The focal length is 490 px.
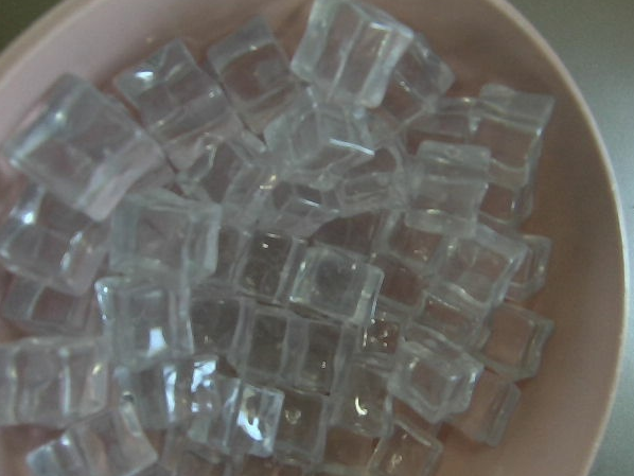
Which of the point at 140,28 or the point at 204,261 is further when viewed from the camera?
the point at 204,261

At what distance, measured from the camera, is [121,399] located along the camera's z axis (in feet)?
0.46

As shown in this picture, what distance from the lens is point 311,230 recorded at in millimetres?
160

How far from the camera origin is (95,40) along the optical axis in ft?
0.34

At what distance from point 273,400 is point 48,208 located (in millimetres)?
92

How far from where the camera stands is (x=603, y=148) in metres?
0.15

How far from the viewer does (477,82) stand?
6.21 inches

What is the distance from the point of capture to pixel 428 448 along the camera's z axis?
186mm

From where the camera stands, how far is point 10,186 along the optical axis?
109mm

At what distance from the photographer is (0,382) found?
118 mm

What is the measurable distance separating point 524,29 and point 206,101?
0.09 metres

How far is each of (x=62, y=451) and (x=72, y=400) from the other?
1.5 centimetres

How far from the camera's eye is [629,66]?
0.32 metres

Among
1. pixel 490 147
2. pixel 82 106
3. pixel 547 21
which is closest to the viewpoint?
pixel 82 106

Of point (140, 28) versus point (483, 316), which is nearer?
point (140, 28)

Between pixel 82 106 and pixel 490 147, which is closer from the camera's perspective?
pixel 82 106

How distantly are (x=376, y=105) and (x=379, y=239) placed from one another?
47mm

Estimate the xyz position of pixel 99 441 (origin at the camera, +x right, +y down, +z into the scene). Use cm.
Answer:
(-6.0, 5.6, 13.3)

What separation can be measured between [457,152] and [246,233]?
71 mm

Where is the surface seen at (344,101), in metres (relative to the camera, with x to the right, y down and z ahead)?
(0.008, -0.039, 0.140)

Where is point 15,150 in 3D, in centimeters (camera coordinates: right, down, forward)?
(-6.4, -1.9, 10.3)

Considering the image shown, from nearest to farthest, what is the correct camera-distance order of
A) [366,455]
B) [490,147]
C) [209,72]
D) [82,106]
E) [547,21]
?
[82,106], [209,72], [490,147], [366,455], [547,21]

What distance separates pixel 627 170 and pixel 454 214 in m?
0.23
